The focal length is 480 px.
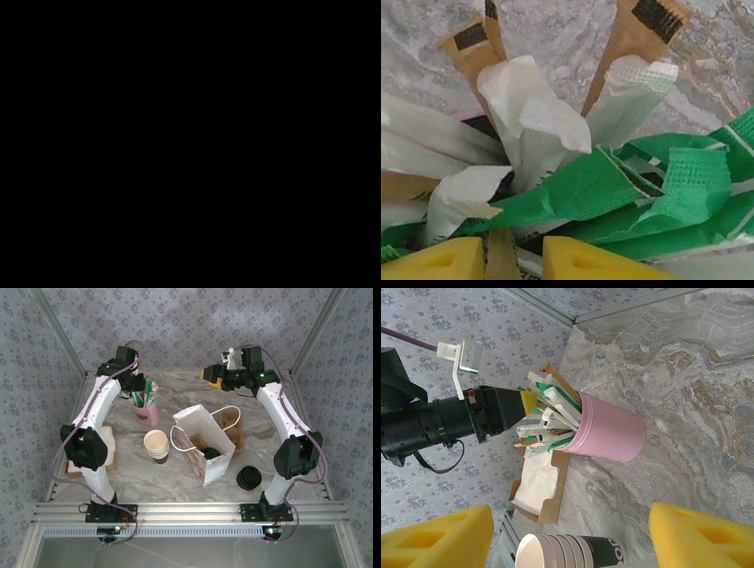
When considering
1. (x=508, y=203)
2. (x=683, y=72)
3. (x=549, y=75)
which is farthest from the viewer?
(x=683, y=72)

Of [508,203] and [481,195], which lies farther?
[508,203]

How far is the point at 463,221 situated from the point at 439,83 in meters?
0.209

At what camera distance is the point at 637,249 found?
12.1 cm

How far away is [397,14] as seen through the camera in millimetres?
290

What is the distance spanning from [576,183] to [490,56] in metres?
0.032

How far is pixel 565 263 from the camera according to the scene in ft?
0.266

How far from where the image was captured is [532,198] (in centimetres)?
10.8

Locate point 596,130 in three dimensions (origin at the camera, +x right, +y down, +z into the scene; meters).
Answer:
(0.006, -0.002, 0.113)

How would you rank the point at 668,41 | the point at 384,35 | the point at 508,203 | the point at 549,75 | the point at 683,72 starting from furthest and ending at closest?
the point at 683,72 > the point at 549,75 > the point at 384,35 > the point at 508,203 > the point at 668,41

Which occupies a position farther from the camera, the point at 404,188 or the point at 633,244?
the point at 633,244

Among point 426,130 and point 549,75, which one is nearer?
point 426,130

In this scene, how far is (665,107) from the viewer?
33.4 centimetres

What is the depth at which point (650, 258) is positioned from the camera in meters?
0.124

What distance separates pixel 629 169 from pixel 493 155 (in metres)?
0.043

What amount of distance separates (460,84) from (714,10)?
184mm

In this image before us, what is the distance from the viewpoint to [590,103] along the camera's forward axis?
0.113 m

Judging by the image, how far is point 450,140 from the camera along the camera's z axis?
0.112m

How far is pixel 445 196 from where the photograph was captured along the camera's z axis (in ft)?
0.315

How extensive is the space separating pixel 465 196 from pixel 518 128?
2.0 centimetres

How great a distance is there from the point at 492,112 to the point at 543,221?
28 mm

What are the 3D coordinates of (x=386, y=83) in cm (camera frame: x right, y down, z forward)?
(-11.3, -3.5, 28.9)

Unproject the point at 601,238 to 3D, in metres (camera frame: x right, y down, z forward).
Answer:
(0.007, 0.022, 0.116)
